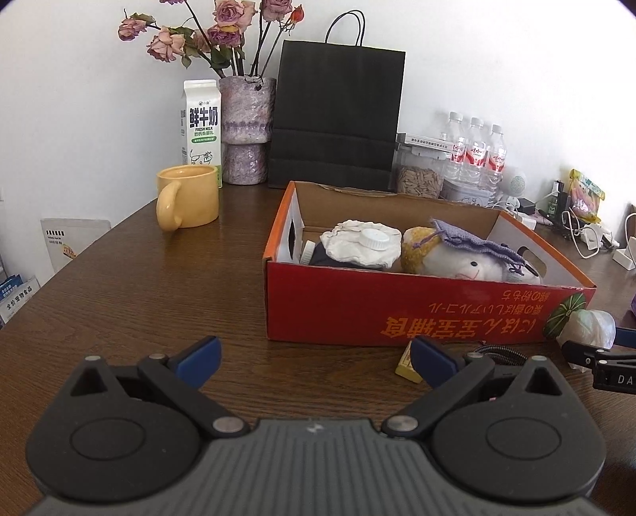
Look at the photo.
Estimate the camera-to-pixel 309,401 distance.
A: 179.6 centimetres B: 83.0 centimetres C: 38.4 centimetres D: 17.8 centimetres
D
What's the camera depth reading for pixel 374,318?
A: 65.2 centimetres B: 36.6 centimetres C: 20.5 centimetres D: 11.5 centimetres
C
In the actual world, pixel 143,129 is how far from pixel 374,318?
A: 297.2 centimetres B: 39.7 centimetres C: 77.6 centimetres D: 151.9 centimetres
C
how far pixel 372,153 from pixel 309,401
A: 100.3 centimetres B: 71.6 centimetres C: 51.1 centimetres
C
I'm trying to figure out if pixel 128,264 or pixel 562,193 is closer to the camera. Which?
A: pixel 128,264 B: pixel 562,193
A
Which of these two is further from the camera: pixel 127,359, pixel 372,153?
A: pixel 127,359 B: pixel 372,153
B
